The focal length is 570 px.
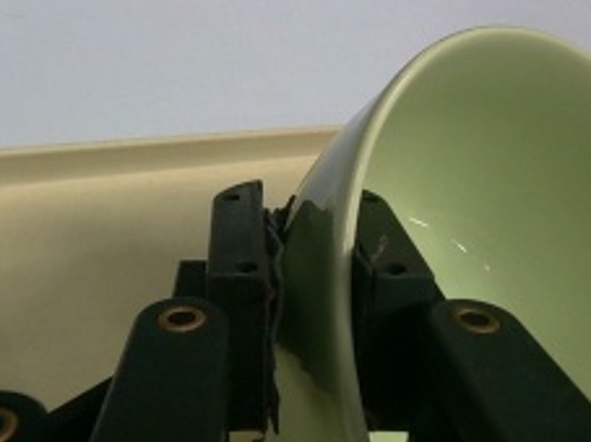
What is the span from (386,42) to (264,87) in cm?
11.0

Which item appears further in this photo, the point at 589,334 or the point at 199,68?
the point at 199,68

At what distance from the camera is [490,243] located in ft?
0.65

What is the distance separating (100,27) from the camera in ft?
0.79

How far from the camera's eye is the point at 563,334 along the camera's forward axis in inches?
7.59

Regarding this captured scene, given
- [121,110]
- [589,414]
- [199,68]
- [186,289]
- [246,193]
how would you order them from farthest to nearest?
1. [199,68]
2. [121,110]
3. [246,193]
4. [186,289]
5. [589,414]

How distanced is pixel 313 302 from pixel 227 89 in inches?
7.36

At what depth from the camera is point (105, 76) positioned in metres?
0.23

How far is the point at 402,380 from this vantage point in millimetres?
83

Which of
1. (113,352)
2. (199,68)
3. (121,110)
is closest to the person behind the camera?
(113,352)

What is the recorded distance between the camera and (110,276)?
7.11 inches

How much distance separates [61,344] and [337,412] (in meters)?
0.11

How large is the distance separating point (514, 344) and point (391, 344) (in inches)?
0.69

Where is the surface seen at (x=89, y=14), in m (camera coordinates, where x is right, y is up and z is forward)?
(-0.091, 0.091, 0.240)

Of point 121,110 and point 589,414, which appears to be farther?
point 121,110

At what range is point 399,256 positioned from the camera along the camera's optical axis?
0.09m

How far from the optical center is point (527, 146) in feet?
0.60

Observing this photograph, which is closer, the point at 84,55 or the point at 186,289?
the point at 186,289

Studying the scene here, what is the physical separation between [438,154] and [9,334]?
14.2cm

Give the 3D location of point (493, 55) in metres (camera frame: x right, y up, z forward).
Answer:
(0.052, 0.044, 0.154)

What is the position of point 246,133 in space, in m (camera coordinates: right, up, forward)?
(-0.021, 0.035, 0.228)

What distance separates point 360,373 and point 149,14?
0.23m

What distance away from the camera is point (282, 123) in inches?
10.38
